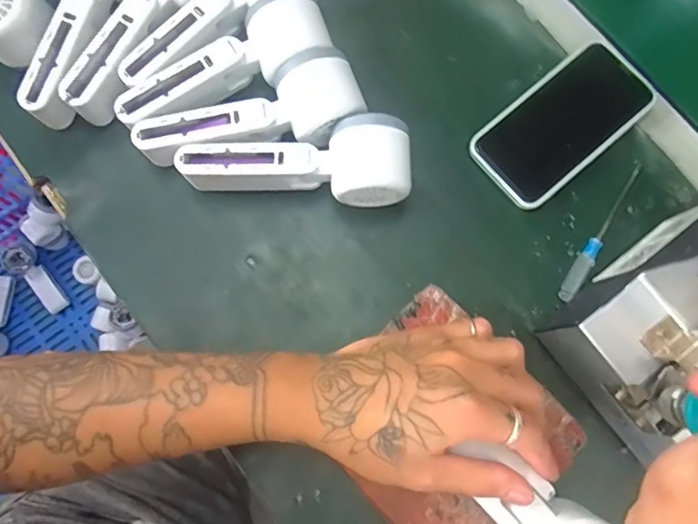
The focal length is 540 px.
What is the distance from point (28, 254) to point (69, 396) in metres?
0.925

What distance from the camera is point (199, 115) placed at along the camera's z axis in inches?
15.25

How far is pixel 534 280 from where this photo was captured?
1.359ft

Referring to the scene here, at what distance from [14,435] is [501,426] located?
0.268 m

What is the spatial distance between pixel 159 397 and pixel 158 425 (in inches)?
0.61

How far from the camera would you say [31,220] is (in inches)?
40.28

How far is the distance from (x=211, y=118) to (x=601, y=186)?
0.305 metres

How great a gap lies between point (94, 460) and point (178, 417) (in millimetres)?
58

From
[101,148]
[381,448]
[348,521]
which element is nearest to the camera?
[381,448]

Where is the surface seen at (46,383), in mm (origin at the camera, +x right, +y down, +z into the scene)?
(-174, 70, 309)

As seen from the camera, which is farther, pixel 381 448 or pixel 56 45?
pixel 56 45

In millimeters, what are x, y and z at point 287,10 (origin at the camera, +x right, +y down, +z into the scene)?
(-44, -181, 386)

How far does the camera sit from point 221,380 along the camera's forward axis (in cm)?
31.1

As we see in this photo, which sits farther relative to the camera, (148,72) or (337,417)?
(148,72)

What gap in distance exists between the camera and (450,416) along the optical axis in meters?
0.284

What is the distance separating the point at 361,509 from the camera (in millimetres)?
368

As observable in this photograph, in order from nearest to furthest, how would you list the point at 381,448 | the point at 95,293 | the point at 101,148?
the point at 381,448 < the point at 101,148 < the point at 95,293

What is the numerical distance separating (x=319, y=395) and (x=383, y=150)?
0.173 meters

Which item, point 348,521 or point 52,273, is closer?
point 348,521

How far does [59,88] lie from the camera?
1.259 ft

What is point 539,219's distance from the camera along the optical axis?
421 mm

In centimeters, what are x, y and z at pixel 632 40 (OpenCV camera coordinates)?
(33.8, -26.3, 64.0)

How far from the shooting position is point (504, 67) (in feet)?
1.466
